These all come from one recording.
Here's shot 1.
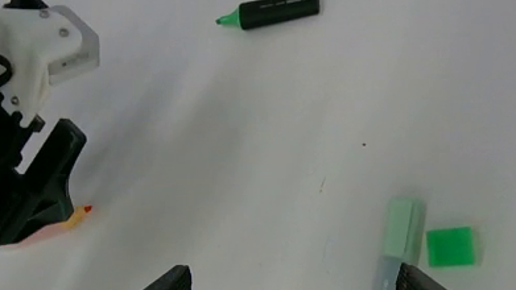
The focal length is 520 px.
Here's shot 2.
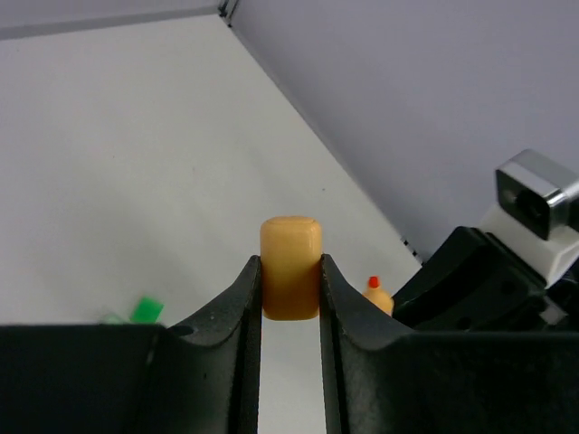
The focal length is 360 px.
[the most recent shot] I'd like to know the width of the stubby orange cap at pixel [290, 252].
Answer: ~22 millimeters
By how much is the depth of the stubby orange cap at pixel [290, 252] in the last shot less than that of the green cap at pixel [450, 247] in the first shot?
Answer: 219 millimeters
